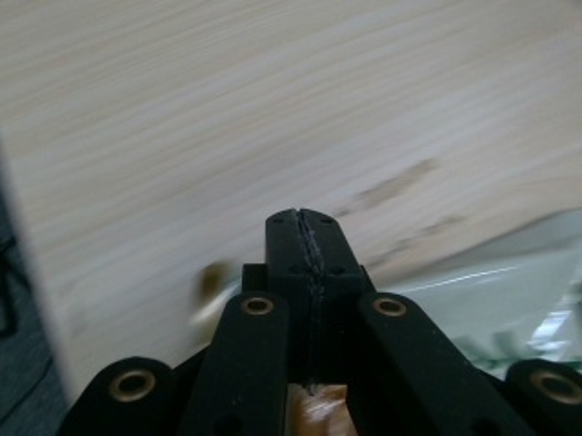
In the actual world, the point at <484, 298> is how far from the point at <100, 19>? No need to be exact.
about 9 inches

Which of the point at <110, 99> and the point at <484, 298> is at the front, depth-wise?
the point at <484, 298>

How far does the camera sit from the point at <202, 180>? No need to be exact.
about 7 inches

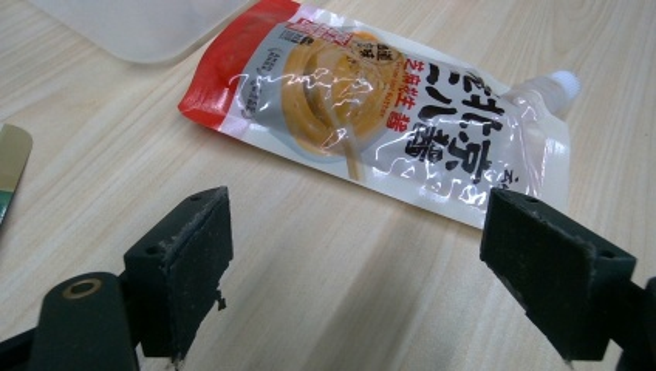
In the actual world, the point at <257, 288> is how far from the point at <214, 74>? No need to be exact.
about 4 inches

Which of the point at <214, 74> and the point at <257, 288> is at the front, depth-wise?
the point at <257, 288>

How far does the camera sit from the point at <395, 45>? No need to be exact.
about 7 inches

